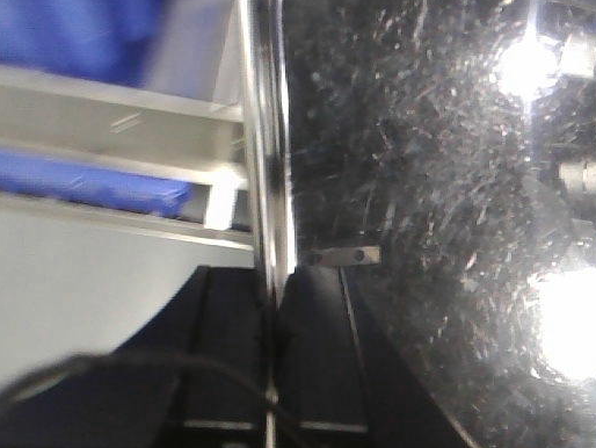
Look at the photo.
### How far off is the spot at pixel 508,193 from whoever took this picture?
15.9cm

### What's the spatial distance between the spot at pixel 46,266 and the spot at pixel 305,383?
97.1cm

### What's the camera's distance to the spot at pixel 438,170?
15.5cm

### the depth at the spot at pixel 305,383?
7.7cm

### Which is farther out, the spot at pixel 46,266 or the spot at pixel 331,221?
the spot at pixel 46,266

